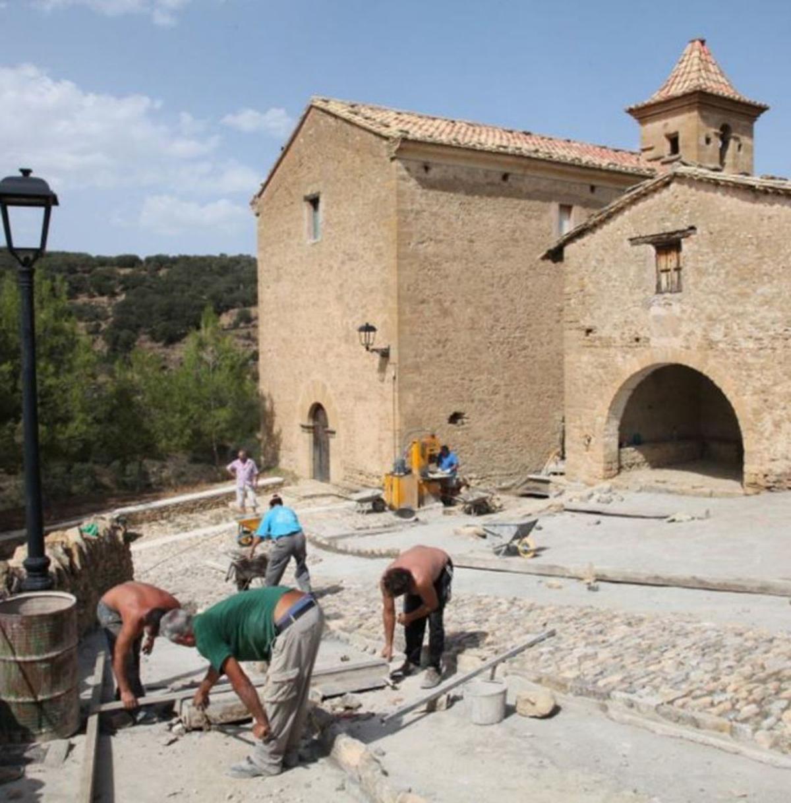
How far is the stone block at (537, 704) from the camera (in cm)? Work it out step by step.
Endpoints: (515, 704), (558, 704)
True span ~ 31.3 cm
Apparent span = 558 - 515 = 43 px
Focal length ~ 890 px
Depth = focal length * true span / apparent span = 890 * 31.3 / 43 = 647.8 cm
